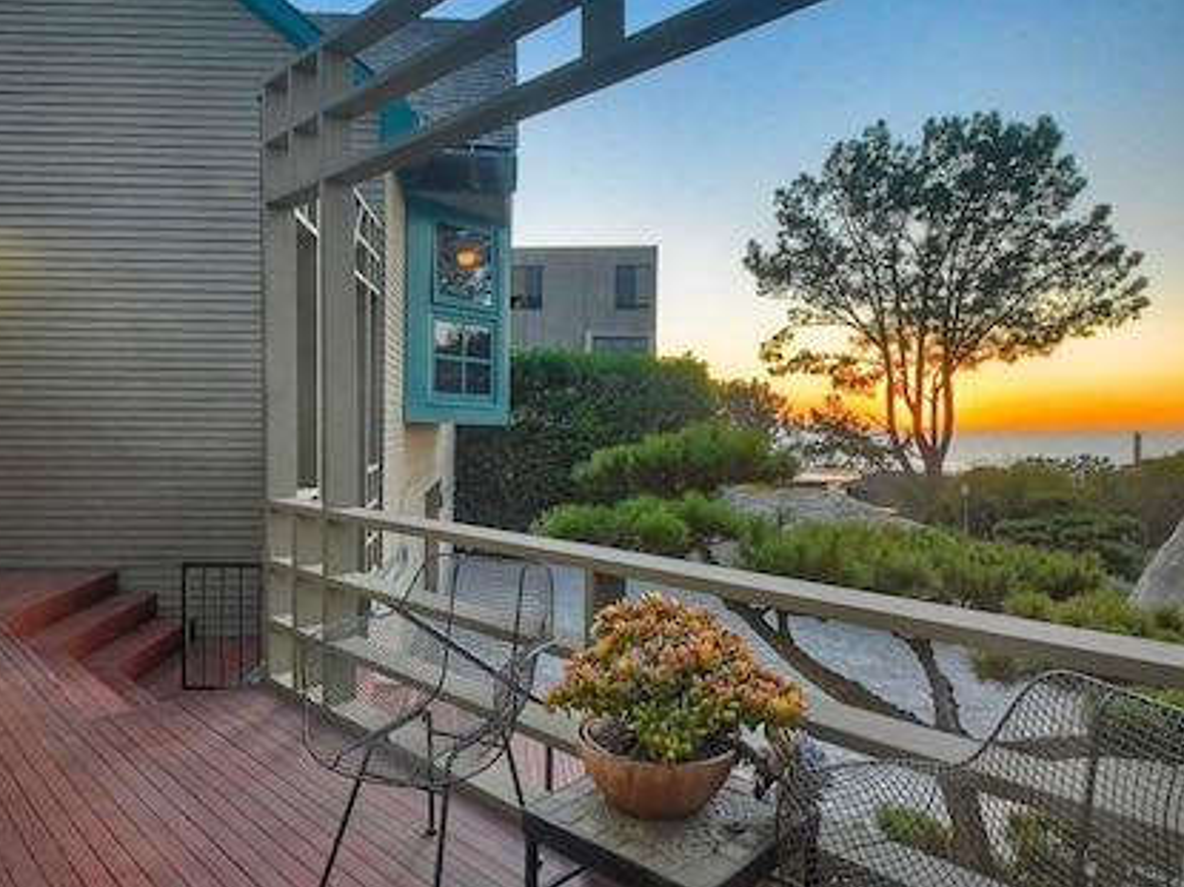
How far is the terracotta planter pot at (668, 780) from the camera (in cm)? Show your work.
Endpoints: (578, 739), (736, 763)
Real span: about 32.6 cm
Apparent span = sqrt((736 - 578)^2 + (763 - 739)^2) = 160 px
Focal length: about 850 px
Depth = focal length * real span / apparent span = 850 * 32.6 / 160 = 173.2 cm
